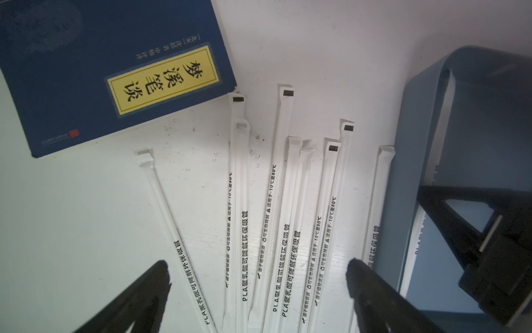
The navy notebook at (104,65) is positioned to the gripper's left.
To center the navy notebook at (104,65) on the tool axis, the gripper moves 14 cm to the left and 9 cm up.
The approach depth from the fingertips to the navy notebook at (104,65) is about 12 cm.
